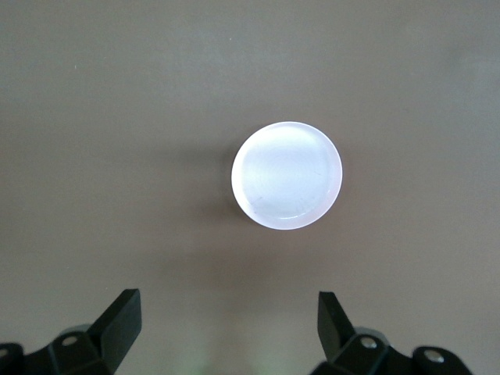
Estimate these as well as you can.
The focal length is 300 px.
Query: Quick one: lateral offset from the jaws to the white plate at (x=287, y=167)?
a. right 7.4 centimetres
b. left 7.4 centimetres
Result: a
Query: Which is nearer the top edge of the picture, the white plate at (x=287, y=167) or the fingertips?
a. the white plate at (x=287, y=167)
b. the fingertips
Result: a
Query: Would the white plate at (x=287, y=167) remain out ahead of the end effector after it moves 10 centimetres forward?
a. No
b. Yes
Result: b
